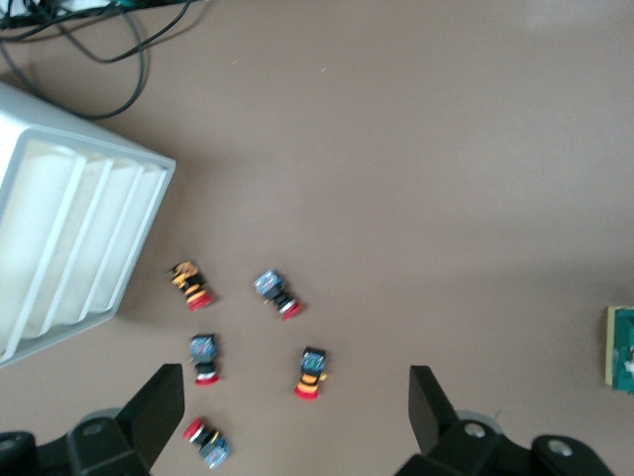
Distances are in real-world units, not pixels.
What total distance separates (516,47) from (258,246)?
489 millimetres

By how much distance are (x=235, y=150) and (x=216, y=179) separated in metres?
0.06

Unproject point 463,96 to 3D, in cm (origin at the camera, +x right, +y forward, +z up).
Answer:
(21.3, 56.9, 21.7)

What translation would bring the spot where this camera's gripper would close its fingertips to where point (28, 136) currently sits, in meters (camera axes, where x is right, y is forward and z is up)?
(-0.253, 0.179, 0.158)

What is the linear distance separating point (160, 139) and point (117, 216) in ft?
0.50

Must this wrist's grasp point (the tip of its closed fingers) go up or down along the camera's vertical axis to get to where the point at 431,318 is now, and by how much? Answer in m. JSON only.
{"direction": "down", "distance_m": 0.058}

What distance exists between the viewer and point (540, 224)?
0.57 meters

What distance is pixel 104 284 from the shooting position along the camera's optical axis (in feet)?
1.93

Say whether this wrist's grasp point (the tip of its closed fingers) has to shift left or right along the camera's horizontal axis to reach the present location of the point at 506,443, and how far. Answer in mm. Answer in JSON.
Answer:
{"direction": "right", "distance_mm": 62}

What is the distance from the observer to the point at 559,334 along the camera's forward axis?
58.6 centimetres

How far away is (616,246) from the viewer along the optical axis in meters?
0.57

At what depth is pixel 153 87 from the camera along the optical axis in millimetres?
610

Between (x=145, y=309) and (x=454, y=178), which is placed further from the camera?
(x=145, y=309)

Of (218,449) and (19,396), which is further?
(19,396)

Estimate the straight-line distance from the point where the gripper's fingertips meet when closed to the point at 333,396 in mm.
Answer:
498

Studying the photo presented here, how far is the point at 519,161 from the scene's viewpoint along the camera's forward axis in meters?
0.57

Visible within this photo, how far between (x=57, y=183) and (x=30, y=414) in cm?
51.9

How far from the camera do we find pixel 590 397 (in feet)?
1.93

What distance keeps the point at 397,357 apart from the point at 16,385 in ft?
2.20

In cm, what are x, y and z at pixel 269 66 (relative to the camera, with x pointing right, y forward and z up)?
(-7.7, 59.1, 27.1)

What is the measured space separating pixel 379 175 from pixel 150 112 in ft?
1.25

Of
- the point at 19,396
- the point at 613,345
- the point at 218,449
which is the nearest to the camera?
the point at 613,345

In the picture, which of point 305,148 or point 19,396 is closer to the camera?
point 305,148

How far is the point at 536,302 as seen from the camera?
23.03 inches

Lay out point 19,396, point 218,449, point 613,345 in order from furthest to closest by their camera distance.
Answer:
1. point 19,396
2. point 218,449
3. point 613,345

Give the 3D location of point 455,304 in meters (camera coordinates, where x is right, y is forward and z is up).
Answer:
(0.210, 0.596, -0.097)

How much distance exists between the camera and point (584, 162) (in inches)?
22.13
